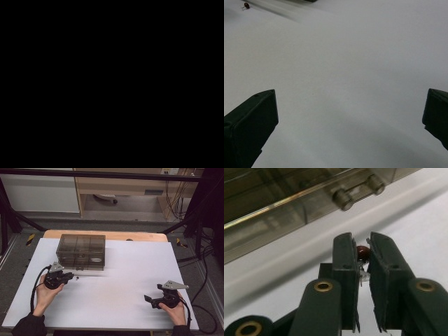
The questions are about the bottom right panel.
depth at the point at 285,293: 6 inches
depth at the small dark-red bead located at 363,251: 4 inches
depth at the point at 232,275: 7 inches
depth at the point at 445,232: 7 inches
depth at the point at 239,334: 2 inches
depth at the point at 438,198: 8 inches
